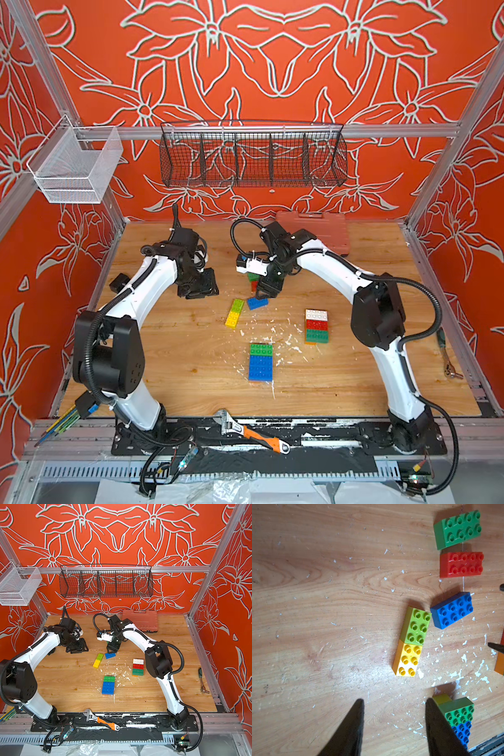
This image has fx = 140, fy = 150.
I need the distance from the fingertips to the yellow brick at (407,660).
0.112 m

